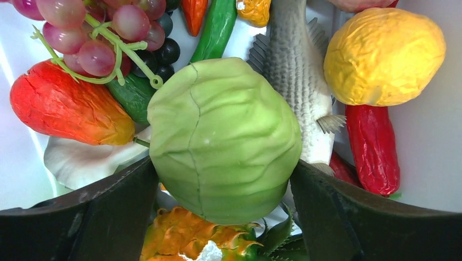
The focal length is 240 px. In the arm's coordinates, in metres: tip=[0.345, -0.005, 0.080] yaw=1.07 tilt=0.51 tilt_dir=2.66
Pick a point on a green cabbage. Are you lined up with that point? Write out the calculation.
Green cabbage: at (225, 149)
Spot straight below the gripper: (223, 162)
Gap right in the image ≈ 0.003 m
Gap up in the image ≈ 0.029 m
Image right, in the arm's axes = (cos(yaw), sin(yaw)) = (cos(1.07), sin(1.07)) = (0.480, 0.877)
Image up, in the arm's axes = (-sin(yaw), cos(yaw)) = (-0.877, 0.480)
Move = gap right × image right + gap up × image up = 0.003 × (0.480, 0.877) + 0.029 × (-0.877, 0.480) = (-0.024, 0.017) m
Goal = tip + move = (0.345, -0.005) + (-0.024, 0.017) = (0.321, 0.012) m
Length of the move = √((-0.024)² + 0.017²) = 0.029 m
Lined up (within 0.02 m)? 0.029 ≥ 0.02, so no
